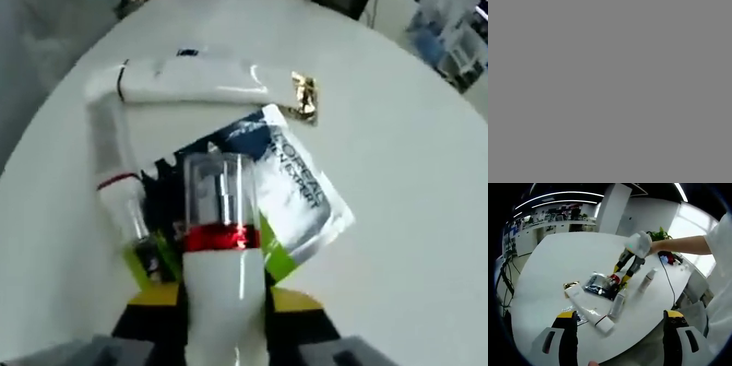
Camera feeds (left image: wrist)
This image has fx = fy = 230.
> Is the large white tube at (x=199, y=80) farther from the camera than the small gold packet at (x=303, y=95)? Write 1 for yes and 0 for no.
0
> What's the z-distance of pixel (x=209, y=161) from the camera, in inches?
Roughly 4.5 in.
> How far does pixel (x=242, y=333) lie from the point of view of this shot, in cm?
8.8 cm or so.
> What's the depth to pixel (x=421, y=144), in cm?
Its depth is about 22.5 cm.
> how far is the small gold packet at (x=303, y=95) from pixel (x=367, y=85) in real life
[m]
Around 0.114 m.
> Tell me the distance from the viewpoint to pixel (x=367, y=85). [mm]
It's about 245 mm away.
